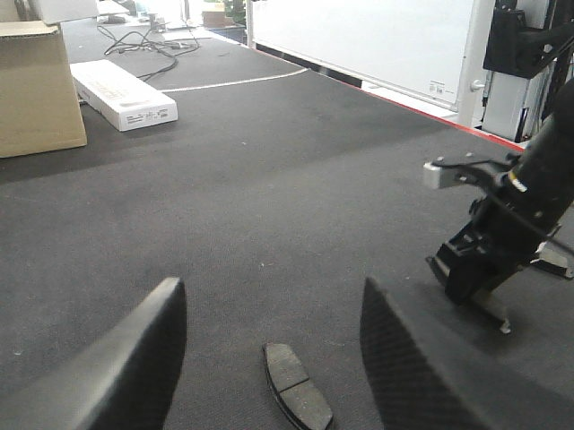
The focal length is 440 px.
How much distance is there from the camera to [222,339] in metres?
0.46

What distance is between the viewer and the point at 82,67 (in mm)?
1298

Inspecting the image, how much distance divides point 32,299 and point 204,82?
984 millimetres

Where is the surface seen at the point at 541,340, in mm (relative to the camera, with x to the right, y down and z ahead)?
(269, 147, 451)

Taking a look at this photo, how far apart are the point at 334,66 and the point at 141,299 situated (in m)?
1.13

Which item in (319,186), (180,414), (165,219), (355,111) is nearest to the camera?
(180,414)

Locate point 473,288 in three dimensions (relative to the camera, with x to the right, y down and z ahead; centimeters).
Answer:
(19.9, 9.2, 44.6)

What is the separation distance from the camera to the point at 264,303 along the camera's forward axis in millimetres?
501

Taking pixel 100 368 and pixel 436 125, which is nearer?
pixel 100 368

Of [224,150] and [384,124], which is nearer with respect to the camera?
[224,150]

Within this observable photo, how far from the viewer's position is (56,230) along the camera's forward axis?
2.095 ft

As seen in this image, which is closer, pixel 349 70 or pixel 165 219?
pixel 165 219

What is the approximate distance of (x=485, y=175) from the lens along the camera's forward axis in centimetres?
42.7

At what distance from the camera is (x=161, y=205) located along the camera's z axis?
2.299 feet

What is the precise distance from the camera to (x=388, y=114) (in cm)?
109.2

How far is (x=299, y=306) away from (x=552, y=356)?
0.25 m

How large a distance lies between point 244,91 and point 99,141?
0.48 m

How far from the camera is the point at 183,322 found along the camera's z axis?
126mm

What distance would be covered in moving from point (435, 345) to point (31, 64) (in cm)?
90.6

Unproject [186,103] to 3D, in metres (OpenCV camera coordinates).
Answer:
(-0.239, -0.249, 1.180)

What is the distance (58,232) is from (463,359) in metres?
0.65

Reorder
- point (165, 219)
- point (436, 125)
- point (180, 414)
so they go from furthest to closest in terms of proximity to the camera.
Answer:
point (436, 125) > point (165, 219) > point (180, 414)

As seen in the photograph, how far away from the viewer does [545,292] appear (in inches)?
20.26
